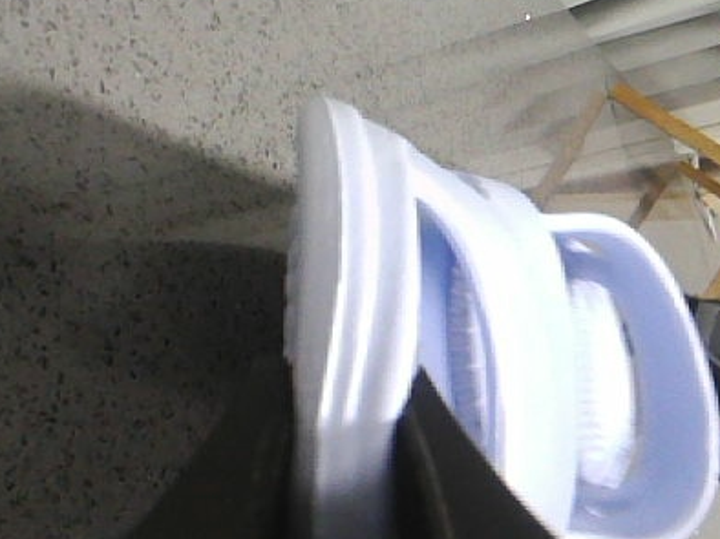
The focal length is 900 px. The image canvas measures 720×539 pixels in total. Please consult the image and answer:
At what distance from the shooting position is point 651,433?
24.4 centimetres

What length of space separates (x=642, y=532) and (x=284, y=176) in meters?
0.155

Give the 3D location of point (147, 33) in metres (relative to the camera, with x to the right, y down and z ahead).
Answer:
(-0.060, -0.067, 0.249)

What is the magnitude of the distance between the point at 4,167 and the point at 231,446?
5.09 inches

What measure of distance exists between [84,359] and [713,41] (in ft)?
3.128

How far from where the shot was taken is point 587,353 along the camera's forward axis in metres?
0.248

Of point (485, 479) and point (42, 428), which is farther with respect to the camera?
point (42, 428)

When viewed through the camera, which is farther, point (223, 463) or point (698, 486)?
point (698, 486)

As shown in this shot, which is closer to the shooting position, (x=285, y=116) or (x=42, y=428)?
(x=42, y=428)

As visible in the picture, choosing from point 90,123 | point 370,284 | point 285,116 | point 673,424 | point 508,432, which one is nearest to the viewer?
point 370,284

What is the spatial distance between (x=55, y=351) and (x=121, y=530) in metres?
0.043

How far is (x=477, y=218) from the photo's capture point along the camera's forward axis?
143 millimetres

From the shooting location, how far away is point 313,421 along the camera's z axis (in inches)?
4.01

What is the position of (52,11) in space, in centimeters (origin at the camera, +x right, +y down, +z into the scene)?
(-7.6, -6.3, 21.6)

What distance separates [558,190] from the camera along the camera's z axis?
26.39 inches

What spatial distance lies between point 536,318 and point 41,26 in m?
0.139

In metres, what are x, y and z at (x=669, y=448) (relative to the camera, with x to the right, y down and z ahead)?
(0.079, 0.045, 0.241)

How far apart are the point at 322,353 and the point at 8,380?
107 mm

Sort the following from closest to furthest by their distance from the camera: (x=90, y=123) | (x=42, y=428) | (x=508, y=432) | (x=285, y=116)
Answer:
(x=508, y=432), (x=42, y=428), (x=90, y=123), (x=285, y=116)

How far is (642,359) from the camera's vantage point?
0.819ft

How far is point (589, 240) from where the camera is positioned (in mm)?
250

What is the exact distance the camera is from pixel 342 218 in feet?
0.375

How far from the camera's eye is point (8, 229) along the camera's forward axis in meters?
0.193
